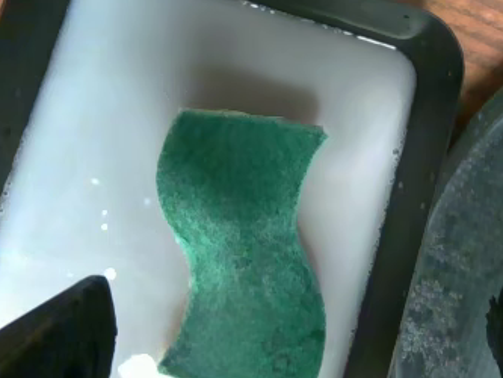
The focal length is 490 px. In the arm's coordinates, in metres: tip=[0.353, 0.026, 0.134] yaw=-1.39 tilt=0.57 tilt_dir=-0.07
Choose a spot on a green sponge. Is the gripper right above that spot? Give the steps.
Green sponge: pixel (234, 158)
Where the gripper would land: (260, 236)
Offset right in the picture: about -0.010 m
Offset up in the picture: about 0.032 m
Picture right, in the arm's axes = (cos(yaw), sin(yaw)) = (cos(-1.39), sin(-1.39)) = (0.180, -0.984)
Picture up, in the arm's axes = (-sin(yaw), cos(yaw)) = (0.984, 0.180)
Move = offset right * picture right + offset up * picture up = -0.010 * (0.180, -0.984) + 0.032 * (0.984, 0.180) = (0.030, 0.016) m
New position = tip + move = (0.353, 0.026) + (0.030, 0.016) = (0.383, 0.042) m
Length of the move = sqrt(0.030^2 + 0.016^2) = 0.034 m
Lined up (within 0.02 m)? 0.034 >= 0.02, so no
